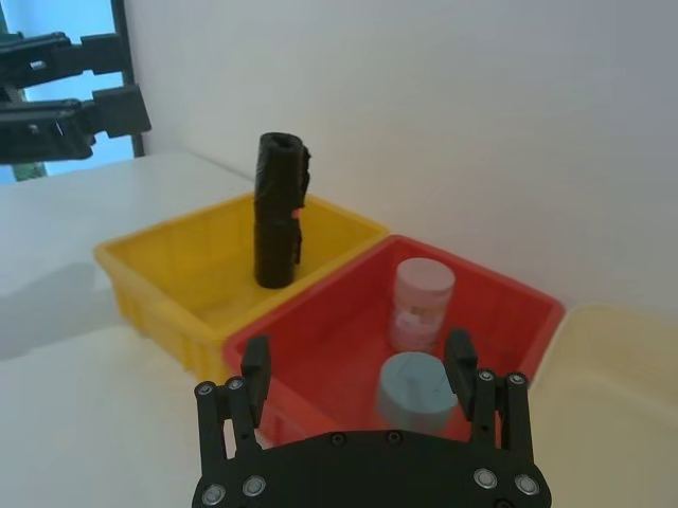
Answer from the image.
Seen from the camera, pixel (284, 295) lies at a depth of 338 mm.
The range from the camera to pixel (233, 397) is 141 mm.
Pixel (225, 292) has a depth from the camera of 443 mm.
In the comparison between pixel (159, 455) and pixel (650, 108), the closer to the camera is pixel (159, 455).
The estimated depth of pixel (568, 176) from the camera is 401 mm.
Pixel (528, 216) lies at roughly 443 mm from the camera.
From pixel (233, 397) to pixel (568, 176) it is 386 mm.
